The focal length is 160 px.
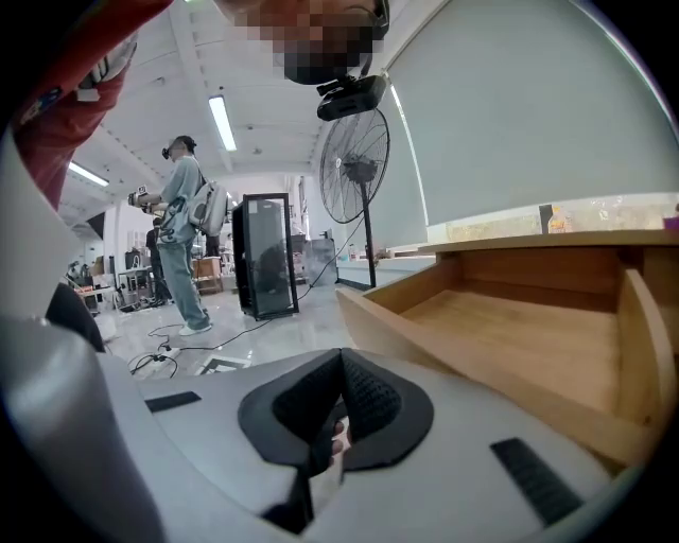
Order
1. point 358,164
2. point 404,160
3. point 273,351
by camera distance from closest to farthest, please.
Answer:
point 273,351 → point 358,164 → point 404,160

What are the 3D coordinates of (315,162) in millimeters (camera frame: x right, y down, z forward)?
(-573, -2354, 3105)

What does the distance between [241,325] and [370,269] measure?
3.733 ft

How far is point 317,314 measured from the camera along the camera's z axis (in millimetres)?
1285

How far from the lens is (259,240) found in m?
1.231

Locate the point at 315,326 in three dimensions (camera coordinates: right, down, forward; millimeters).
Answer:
(-181, 388, 1066)

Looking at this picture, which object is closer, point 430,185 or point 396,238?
point 430,185

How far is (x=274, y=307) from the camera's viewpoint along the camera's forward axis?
130.9 centimetres

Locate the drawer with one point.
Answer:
(424, 329)

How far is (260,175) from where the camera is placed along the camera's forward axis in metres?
3.307

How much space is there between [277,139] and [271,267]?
303.9cm

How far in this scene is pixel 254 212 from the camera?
3.927 feet

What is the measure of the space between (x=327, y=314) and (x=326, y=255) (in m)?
1.662

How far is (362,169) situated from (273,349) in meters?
1.209

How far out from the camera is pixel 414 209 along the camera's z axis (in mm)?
1286

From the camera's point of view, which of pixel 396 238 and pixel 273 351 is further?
pixel 396 238

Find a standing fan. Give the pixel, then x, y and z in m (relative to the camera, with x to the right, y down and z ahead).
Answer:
[357, 159], at (0.097, -0.703, 0.899)

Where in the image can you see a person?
[189,228]

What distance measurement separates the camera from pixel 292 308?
1357mm

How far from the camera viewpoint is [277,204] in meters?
1.262
